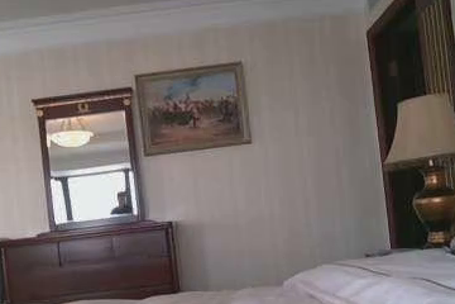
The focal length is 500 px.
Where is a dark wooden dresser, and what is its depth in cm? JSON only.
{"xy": [120, 261], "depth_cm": 309.3}
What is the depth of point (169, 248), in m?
3.092
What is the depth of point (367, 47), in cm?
351.7
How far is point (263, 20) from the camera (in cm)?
352.5
